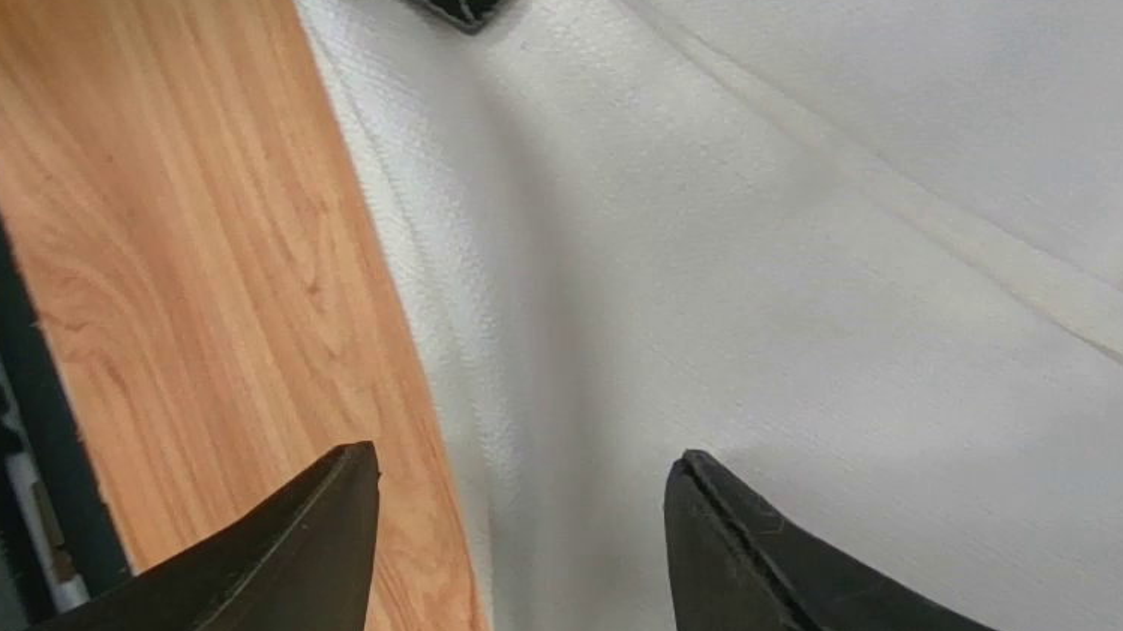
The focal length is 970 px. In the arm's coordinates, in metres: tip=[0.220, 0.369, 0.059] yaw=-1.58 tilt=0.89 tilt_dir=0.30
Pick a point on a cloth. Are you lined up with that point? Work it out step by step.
Cloth: at (928, 188)
Spot straight below the gripper: (598, 436)
Offset right in the picture ≈ 0.060 m
Offset up in the picture ≈ 0.046 m
Picture right, in the arm's axes = (cos(yaw), sin(yaw)) = (cos(-1.58), sin(-1.58)) = (-0.009, -1.000)
Picture up, in the arm's axes = (-sin(yaw), cos(yaw)) = (1.000, -0.009)
Move = offset right × picture right + offset up × picture up = 0.060 × (-0.009, -1.000) + 0.046 × (1.000, -0.009) = (0.045, -0.060) m
Target = tip + move = (0.220, 0.369) + (0.045, -0.060) = (0.265, 0.309) m
Distance to move = √(0.045² + (-0.060)²) = 0.075 m
Lined up (within 0.02 m)? 0.075 ≥ 0.02, so no
